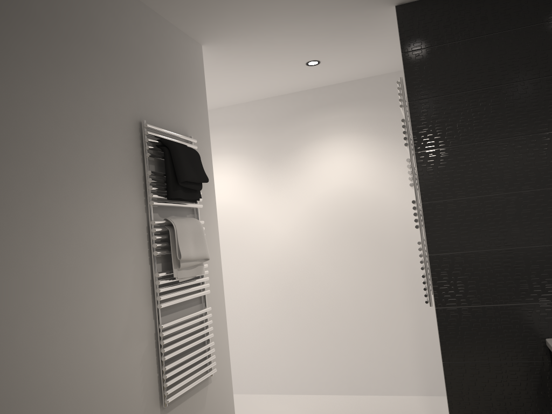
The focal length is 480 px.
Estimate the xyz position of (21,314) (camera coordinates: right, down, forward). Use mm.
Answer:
(-792, 384, 1488)

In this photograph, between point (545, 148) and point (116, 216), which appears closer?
point (116, 216)

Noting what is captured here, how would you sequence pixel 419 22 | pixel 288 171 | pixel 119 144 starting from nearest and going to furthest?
pixel 119 144, pixel 419 22, pixel 288 171

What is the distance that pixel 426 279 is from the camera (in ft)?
8.56

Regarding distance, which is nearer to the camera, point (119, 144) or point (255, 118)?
point (119, 144)

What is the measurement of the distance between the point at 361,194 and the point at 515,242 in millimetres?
1568

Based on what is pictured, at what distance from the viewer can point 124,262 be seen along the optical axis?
1.99m

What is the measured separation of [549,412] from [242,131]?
3.00 m

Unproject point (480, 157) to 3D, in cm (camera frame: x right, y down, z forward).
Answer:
(107, -18, 250)

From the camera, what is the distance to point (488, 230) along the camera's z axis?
97.0 inches

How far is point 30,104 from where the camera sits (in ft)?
5.35

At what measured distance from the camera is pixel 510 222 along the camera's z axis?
2432 millimetres

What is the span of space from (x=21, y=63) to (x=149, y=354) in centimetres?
127

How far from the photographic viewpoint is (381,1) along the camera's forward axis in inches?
104

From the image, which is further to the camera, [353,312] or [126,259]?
[353,312]

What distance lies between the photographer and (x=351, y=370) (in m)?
3.83

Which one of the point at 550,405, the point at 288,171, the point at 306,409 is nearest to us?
the point at 550,405

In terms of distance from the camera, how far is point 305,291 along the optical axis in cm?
399

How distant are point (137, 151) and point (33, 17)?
0.69 m

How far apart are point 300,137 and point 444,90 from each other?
166 cm

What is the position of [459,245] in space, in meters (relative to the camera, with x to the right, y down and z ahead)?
(0.96, 0.28, 2.50)

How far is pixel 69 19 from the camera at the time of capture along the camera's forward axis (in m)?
1.86

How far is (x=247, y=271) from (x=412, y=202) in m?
1.94
